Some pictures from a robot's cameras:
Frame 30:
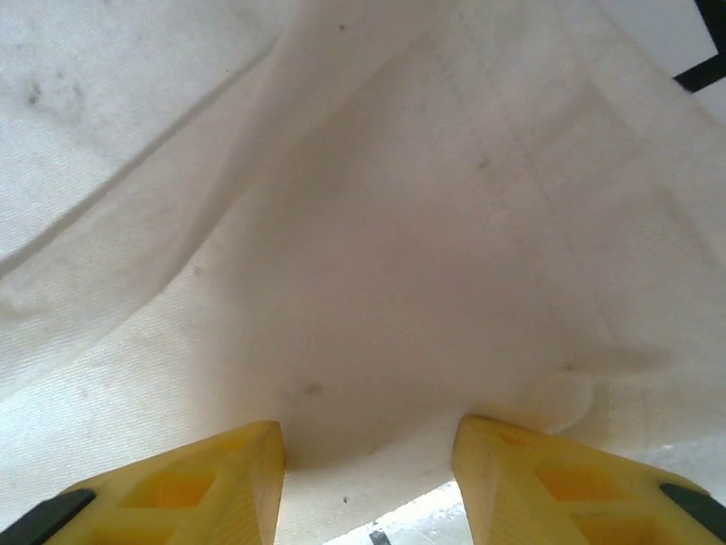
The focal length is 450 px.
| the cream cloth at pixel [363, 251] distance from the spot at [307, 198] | 0.6 in |
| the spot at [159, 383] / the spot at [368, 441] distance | 2.1 in |
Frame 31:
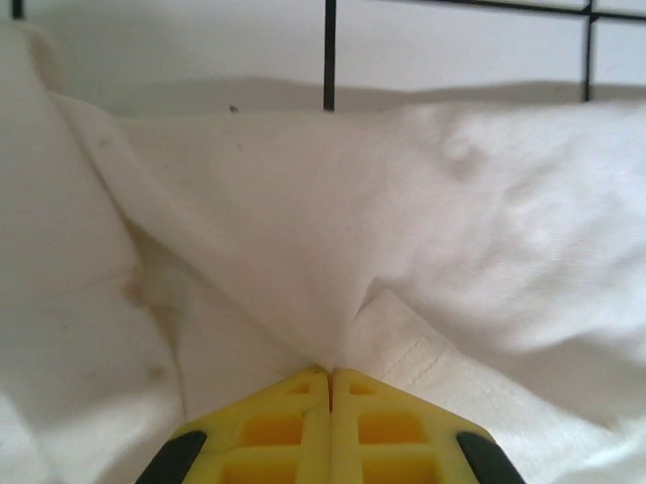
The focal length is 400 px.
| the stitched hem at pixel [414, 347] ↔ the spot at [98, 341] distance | 3.6 in |
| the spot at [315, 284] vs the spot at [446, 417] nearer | the spot at [446, 417] |
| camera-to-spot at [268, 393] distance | 3.0 in |
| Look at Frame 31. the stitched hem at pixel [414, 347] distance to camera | 4.9 in |
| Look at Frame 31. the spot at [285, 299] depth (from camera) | 4.7 in |
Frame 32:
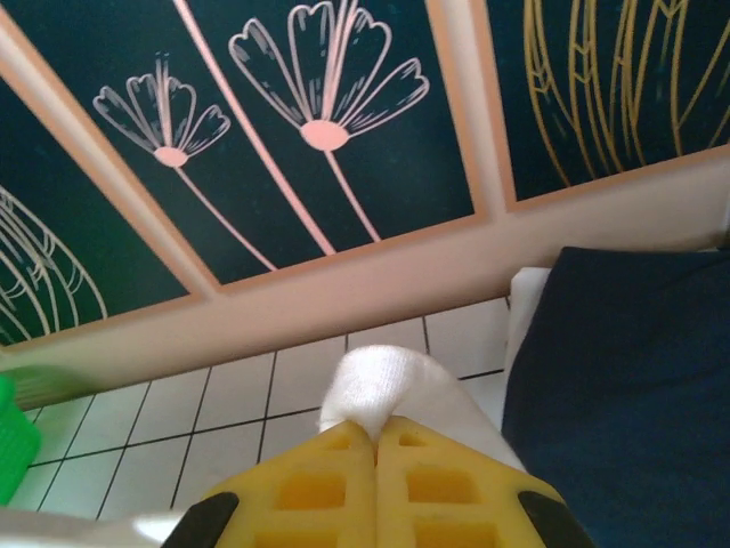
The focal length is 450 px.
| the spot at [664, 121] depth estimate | 16.0 in |
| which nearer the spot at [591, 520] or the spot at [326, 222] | the spot at [591, 520] |
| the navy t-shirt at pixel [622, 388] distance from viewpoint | 11.8 in |
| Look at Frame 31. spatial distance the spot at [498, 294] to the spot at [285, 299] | 2.8 in |
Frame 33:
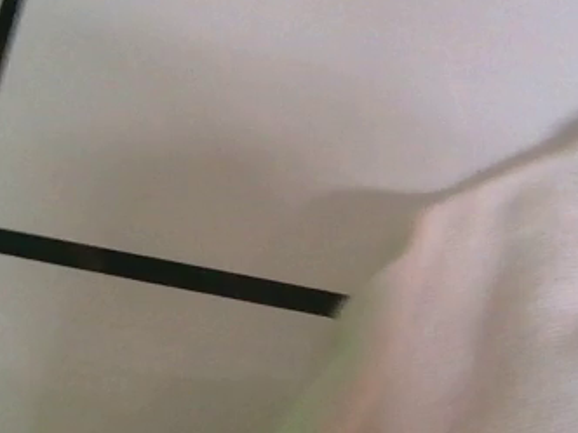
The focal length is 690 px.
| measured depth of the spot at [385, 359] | 4.0 in |
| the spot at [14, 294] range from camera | 3.9 in |
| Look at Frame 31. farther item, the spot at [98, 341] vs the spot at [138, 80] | the spot at [138, 80] |
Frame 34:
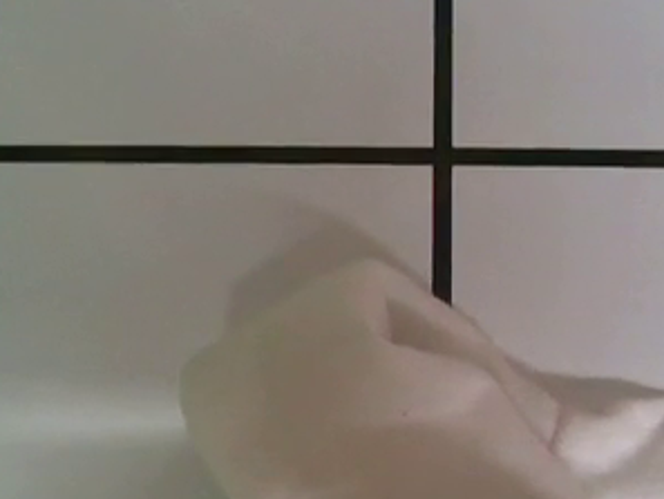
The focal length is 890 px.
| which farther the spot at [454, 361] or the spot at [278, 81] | the spot at [278, 81] |
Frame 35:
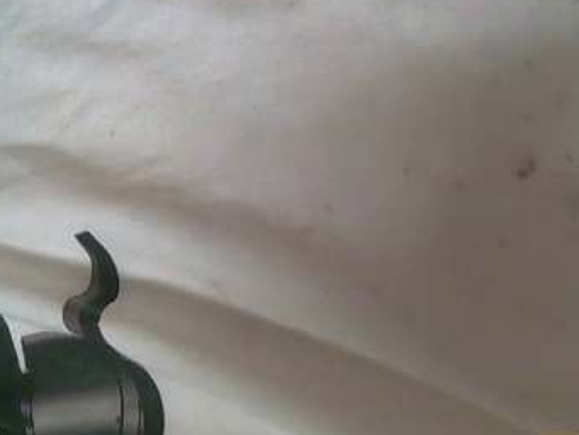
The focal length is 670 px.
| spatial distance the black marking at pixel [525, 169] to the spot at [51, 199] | 5.0 in |
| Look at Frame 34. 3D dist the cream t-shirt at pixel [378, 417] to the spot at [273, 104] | 2.8 in |
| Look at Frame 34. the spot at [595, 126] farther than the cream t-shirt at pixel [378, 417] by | 1.0 in |
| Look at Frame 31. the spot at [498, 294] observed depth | 5.3 in |
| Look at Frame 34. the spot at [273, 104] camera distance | 7.5 in |
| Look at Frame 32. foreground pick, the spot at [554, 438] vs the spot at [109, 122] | the spot at [554, 438] |
